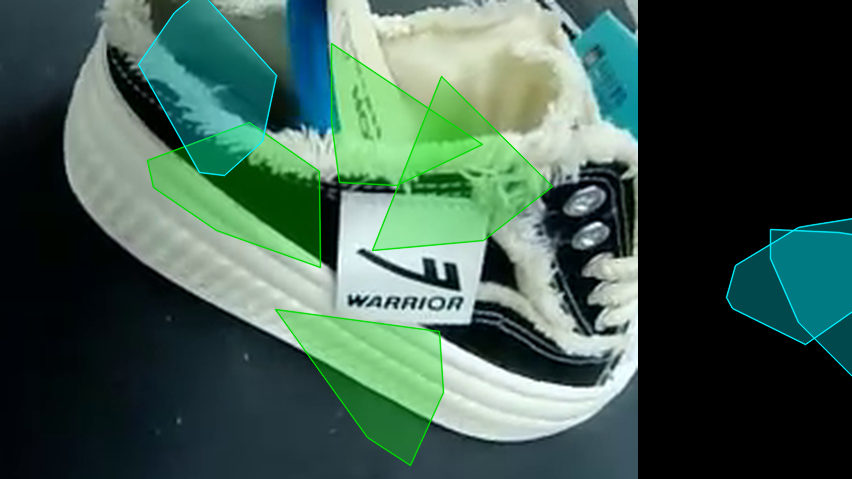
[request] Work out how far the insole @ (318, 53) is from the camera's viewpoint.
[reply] It's roughly 9.7 cm from the lens.
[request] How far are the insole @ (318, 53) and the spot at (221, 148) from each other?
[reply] Close to 3.0 cm.
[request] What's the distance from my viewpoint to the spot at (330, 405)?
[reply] Approximately 13.9 cm.
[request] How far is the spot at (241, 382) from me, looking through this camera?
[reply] Somewhere near 12.6 cm.
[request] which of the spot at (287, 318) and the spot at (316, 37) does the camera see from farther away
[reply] The spot at (287, 318) is the more distant one.
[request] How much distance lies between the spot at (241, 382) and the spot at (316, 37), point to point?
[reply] Approximately 9.0 cm.
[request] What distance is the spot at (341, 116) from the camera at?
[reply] It's roughly 10.1 cm from the lens.
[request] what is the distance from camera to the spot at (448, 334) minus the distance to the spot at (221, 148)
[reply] Depth difference is 3.1 cm.
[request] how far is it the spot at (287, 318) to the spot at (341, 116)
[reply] Straight line: 6.0 cm.
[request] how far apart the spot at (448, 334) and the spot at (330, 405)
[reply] About 4.1 cm, straight-line.
